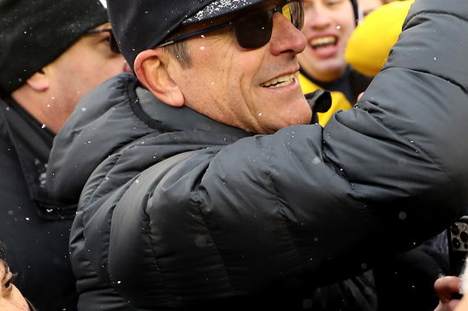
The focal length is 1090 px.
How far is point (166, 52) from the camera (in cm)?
116.1
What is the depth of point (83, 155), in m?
1.156
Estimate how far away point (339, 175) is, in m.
0.949
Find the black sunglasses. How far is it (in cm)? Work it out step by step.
Position in the image: (251, 25)
Edge pixels: (158, 47), (302, 14)
Size in the image = √((302 - 158)² + (47 - 14)²) = 148 px
True size ≈ 15.9 cm
Distance from the camera = focal length · true size / size in the image = 1090 · 15.9 / 148 = 117.1 cm
